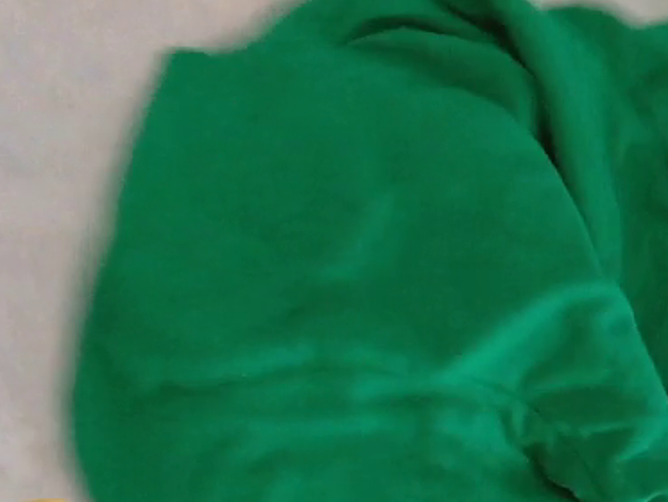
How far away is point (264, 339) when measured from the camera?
256mm

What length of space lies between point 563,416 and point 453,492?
0.157ft

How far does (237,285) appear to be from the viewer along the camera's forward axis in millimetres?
264

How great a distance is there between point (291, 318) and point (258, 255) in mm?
28

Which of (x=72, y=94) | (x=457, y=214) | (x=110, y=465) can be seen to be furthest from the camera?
(x=72, y=94)

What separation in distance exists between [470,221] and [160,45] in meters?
0.16

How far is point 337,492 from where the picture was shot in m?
0.24

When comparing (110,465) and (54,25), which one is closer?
(110,465)

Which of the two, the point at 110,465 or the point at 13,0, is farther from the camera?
the point at 13,0

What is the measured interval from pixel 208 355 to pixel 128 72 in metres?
0.14

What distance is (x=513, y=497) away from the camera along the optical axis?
0.819ft

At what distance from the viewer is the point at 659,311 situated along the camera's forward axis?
0.30 metres

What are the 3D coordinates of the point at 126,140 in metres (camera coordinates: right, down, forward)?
(-0.084, -0.045, 0.295)

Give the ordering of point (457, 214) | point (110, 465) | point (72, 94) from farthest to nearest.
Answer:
point (72, 94) > point (457, 214) > point (110, 465)

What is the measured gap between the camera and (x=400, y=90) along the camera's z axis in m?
0.29

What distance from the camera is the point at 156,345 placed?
0.825 ft

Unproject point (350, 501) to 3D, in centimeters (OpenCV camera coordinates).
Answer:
(0.6, 8.6, 23.9)

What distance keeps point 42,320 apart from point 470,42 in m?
0.20

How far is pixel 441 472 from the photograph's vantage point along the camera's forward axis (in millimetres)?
250

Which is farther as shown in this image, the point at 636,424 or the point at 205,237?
the point at 205,237

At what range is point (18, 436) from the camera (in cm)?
23.2

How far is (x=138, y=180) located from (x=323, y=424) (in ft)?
0.39

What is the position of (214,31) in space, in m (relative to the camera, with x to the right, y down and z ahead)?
(-0.055, -0.102, 0.333)
